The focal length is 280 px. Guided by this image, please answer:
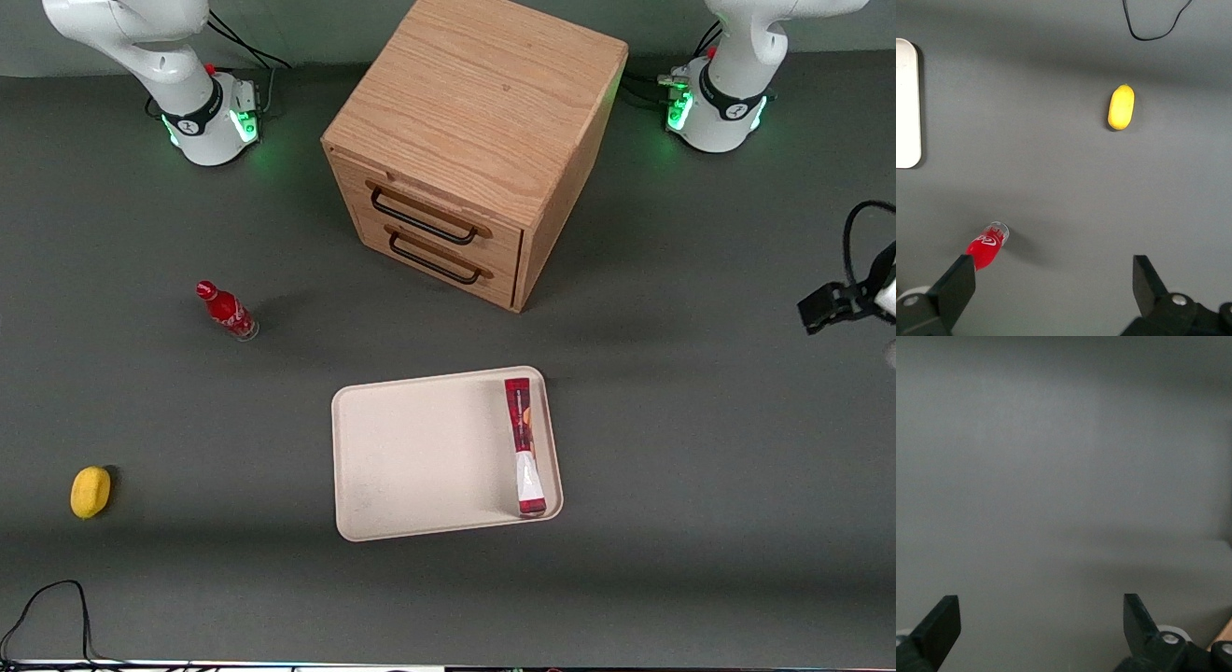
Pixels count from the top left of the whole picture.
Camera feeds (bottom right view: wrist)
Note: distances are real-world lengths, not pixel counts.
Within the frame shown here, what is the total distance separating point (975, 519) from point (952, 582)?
14.4cm

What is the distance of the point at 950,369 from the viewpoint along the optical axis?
0.508 meters

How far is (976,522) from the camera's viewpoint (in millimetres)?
547

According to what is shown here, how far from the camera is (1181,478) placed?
1.693 ft

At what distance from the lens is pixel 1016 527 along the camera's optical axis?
21.44 inches

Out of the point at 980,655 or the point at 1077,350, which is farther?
the point at 980,655

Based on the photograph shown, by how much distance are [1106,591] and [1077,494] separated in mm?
201

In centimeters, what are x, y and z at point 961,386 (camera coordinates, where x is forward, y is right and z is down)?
(51.1, -18.7, -21.6)

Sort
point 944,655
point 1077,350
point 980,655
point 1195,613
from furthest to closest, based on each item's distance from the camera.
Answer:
point 980,655 > point 1195,613 > point 1077,350 > point 944,655

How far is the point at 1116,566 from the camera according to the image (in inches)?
21.49

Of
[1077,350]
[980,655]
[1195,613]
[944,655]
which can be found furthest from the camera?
[980,655]

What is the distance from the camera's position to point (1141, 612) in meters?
0.124

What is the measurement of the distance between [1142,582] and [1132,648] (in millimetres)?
443

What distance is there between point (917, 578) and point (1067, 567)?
312 millimetres

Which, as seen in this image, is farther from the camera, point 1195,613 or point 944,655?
point 1195,613

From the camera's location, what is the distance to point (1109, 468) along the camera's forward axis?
519mm

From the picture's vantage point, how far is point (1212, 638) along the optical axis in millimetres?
557

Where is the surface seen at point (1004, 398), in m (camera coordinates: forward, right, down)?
(0.511, -0.108, -0.193)

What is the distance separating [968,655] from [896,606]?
0.186 metres

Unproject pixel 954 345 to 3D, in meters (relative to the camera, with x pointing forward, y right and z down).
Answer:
(0.502, -0.198, -0.286)

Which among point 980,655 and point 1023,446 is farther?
point 980,655

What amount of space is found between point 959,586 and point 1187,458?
20.02 inches

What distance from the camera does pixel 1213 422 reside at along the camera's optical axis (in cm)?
50.0
